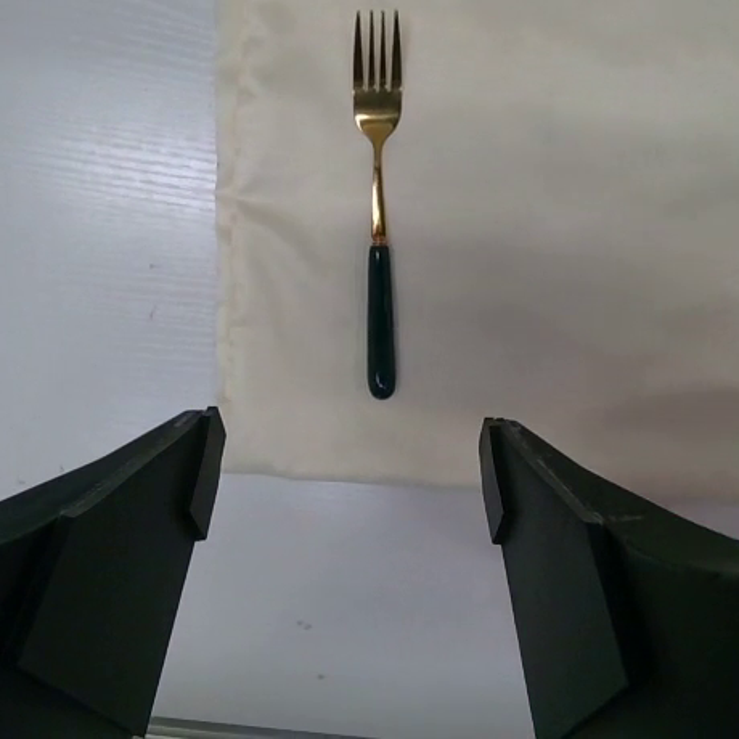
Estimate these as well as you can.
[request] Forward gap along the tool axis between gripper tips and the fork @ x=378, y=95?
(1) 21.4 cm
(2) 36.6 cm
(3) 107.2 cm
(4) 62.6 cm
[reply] 1
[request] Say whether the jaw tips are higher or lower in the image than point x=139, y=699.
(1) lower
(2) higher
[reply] 2
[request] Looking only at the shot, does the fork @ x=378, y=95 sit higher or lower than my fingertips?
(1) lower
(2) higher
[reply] 2
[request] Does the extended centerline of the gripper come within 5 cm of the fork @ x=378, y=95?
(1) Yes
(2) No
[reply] 1
